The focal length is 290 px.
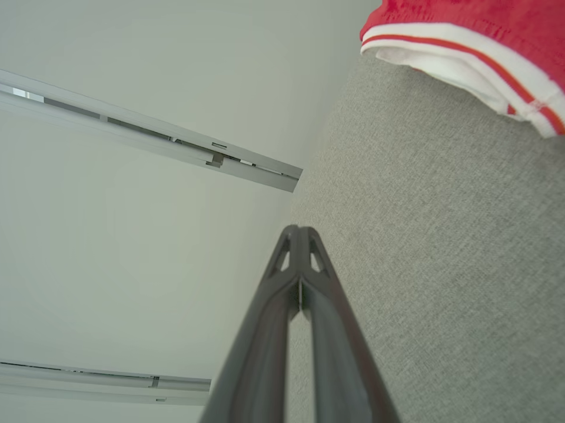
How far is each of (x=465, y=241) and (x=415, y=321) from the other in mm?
55

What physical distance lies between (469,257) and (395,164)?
95mm

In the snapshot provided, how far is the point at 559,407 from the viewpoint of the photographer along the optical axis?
0.10 m

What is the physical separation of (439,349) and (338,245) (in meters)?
0.13

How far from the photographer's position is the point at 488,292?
13.4 cm

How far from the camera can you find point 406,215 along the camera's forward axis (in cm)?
19.5

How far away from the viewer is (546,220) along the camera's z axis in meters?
0.12

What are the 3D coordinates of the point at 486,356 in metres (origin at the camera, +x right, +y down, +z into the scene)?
(0.093, 0.066, 0.128)

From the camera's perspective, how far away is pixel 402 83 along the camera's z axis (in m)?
0.24

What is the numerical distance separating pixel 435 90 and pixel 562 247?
5.20 inches

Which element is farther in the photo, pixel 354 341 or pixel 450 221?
pixel 450 221

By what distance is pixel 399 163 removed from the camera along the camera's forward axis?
21.5cm

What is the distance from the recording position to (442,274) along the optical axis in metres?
0.16

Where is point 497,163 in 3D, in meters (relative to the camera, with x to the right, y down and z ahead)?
(0.109, -0.025, 0.144)

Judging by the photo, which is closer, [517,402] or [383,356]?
[517,402]

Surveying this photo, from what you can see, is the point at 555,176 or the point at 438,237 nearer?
the point at 555,176

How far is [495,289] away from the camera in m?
0.13

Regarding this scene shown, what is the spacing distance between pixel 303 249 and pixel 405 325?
0.12 m

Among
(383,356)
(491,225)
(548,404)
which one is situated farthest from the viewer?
(383,356)

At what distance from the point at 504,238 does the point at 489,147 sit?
5.0 centimetres

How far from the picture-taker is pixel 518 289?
0.12m

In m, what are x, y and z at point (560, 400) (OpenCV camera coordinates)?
(0.103, 0.070, 0.100)

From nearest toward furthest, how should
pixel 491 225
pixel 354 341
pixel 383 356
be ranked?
pixel 354 341, pixel 491 225, pixel 383 356
